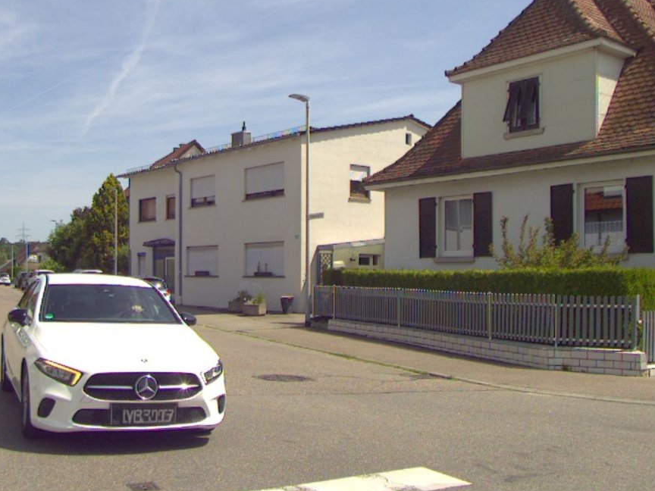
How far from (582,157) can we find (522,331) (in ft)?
22.0

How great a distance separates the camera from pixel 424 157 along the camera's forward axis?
22.8 meters

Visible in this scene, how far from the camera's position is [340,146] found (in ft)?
95.8

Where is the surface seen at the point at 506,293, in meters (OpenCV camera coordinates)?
(3.19, 0.87, 14.66)

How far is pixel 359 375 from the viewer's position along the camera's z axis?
37.4 ft

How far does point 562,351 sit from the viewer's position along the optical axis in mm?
13483

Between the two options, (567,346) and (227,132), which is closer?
(567,346)

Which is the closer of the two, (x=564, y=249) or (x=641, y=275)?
(x=641, y=275)

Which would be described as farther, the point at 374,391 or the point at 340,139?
the point at 340,139

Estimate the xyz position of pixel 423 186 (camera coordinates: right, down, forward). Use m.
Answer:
(2.66, -1.62, 22.64)

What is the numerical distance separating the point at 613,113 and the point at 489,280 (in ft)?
20.7

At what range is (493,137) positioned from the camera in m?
21.3

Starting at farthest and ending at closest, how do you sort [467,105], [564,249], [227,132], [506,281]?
[227,132] > [467,105] > [564,249] > [506,281]

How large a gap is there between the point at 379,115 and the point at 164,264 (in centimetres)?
1471

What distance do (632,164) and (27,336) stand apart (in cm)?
1577

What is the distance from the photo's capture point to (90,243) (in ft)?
154

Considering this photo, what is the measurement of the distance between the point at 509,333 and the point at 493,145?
7398 mm

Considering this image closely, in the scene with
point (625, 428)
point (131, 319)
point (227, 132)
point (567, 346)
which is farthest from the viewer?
point (227, 132)

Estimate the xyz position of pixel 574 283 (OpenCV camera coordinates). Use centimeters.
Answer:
(417, 64, 1402)

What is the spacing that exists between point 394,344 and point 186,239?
18386 mm

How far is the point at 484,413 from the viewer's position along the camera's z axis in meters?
8.42

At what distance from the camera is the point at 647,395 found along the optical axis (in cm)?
1064

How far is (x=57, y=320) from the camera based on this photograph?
6733mm
